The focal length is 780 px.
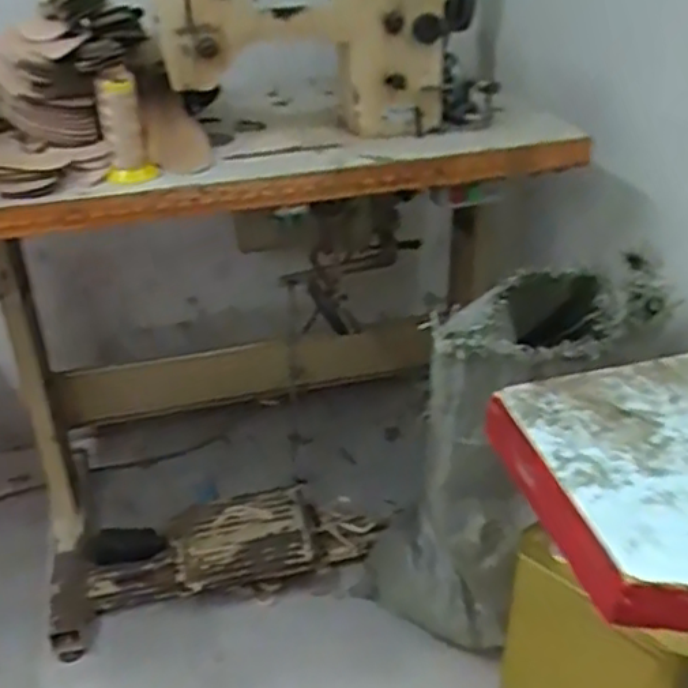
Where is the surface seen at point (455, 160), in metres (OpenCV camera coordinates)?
(0.144, -0.237, 0.996)

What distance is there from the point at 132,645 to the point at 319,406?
0.617 metres

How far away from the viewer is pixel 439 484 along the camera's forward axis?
0.995 metres

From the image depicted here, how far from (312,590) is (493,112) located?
82.7 cm

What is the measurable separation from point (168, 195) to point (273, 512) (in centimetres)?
67.5

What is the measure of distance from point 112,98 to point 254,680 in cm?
85.0

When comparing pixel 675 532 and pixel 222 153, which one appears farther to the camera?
pixel 222 153

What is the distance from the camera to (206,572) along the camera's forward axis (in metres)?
1.275

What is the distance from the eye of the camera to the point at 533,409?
0.518 m

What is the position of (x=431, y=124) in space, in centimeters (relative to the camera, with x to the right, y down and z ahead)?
(11.7, -29.5, 104.2)

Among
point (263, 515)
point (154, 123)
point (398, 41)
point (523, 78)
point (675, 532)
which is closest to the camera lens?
point (675, 532)

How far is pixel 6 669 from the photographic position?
1233 mm

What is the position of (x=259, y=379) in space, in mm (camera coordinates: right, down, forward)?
(-158, 66, 1458)

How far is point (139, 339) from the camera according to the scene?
5.021 feet

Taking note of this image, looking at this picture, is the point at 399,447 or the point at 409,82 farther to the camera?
the point at 399,447

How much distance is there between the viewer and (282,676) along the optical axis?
117.9 cm

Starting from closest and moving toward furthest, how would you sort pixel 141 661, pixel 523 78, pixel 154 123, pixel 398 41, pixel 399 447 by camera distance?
pixel 398 41 → pixel 154 123 → pixel 141 661 → pixel 523 78 → pixel 399 447

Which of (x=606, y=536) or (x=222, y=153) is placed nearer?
(x=606, y=536)

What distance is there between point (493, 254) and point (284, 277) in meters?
0.374

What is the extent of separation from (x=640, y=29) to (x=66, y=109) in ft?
3.754

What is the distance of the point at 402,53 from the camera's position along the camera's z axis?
1008 mm

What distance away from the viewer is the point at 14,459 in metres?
1.574

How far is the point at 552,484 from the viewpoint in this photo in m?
0.468
